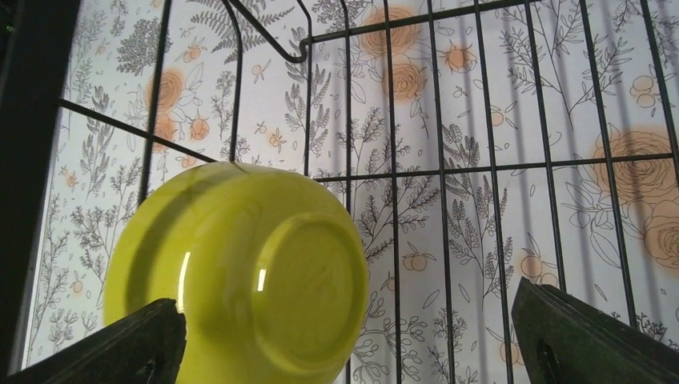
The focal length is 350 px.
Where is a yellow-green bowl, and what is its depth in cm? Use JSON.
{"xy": [239, 243], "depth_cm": 10.9}
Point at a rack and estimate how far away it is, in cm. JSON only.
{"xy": [31, 102], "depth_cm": 10.3}
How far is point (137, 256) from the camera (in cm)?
11.4
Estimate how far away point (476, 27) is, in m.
0.215
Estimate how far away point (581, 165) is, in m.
0.189
